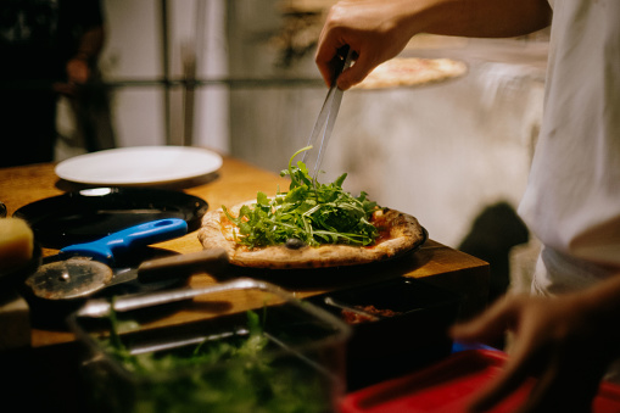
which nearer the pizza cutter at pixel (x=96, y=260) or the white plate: The pizza cutter
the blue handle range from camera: 1.07 metres
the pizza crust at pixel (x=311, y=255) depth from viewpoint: 1.05 metres
